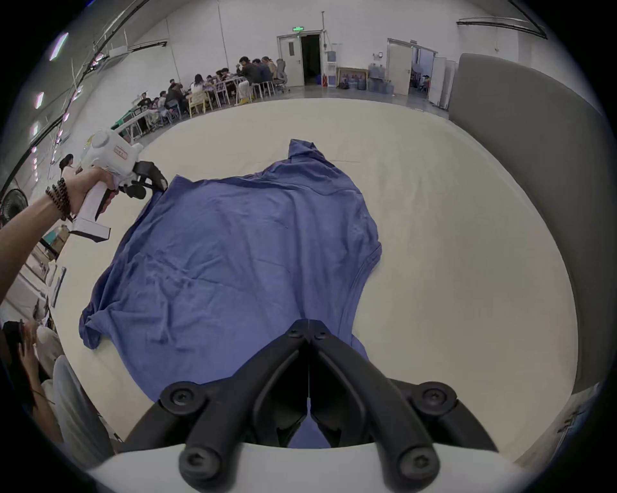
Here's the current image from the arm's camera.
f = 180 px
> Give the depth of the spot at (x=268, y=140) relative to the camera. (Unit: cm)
44.4
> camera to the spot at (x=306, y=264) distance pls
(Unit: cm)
21.4
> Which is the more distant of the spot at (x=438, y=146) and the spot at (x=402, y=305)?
spot at (x=438, y=146)
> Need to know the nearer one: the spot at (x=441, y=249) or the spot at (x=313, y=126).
spot at (x=441, y=249)
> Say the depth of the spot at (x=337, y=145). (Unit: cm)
39.9
